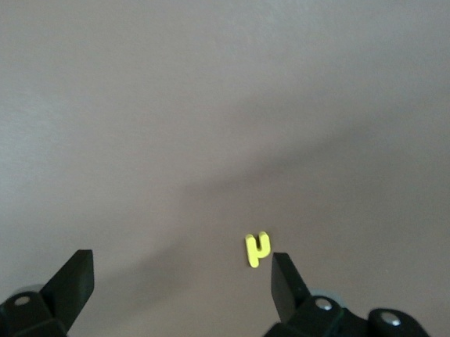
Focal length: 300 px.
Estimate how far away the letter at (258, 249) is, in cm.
31.2
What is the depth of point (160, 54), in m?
0.287
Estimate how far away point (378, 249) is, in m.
0.338
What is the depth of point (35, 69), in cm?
27.7
